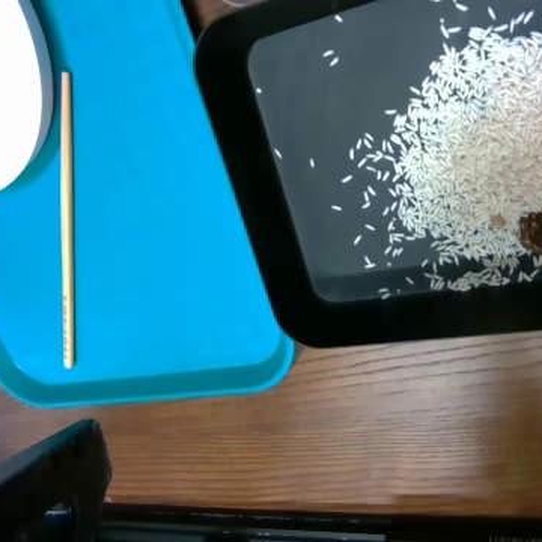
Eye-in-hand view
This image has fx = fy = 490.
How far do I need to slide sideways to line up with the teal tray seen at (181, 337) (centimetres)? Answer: Left: 12.1 centimetres
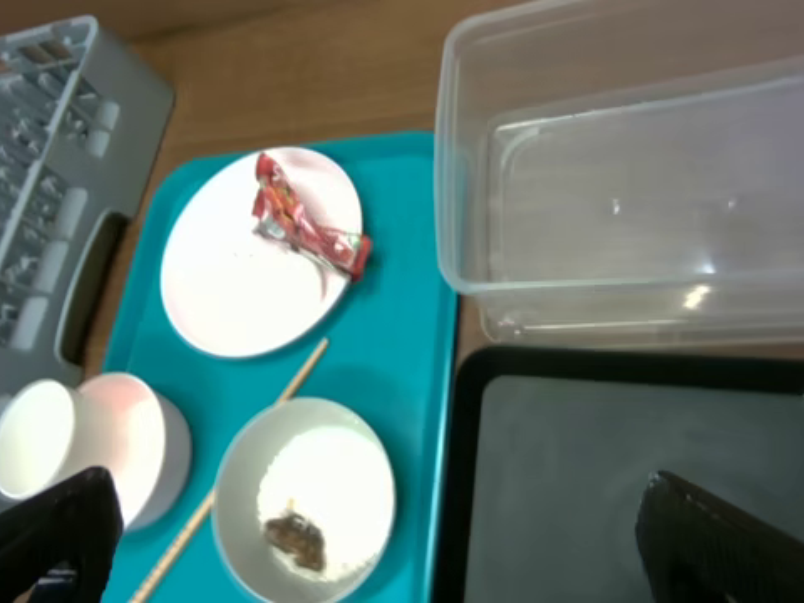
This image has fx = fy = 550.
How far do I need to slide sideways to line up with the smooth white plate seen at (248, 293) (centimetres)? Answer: Left: 10.6 centimetres
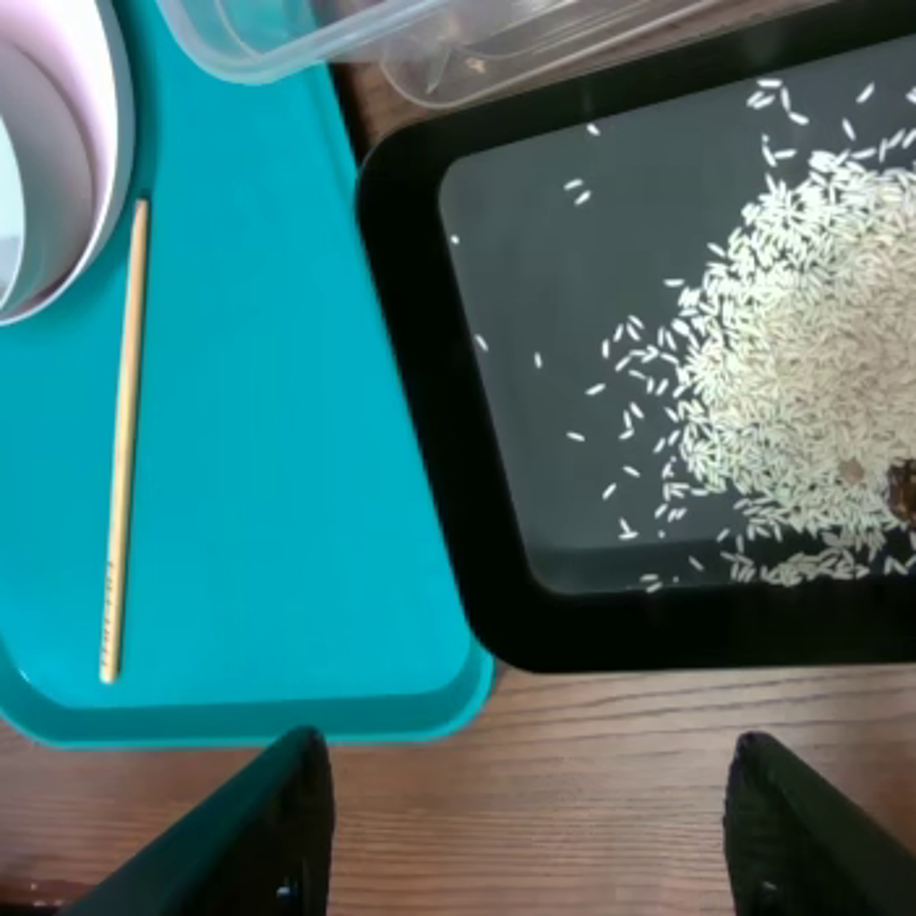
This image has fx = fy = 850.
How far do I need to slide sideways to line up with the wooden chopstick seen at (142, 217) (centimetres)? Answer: Left: 15.0 centimetres
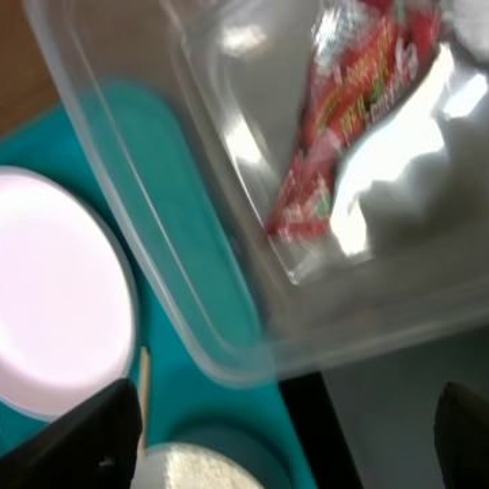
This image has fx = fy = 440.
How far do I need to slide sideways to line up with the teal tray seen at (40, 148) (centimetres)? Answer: Left: 17.4 centimetres
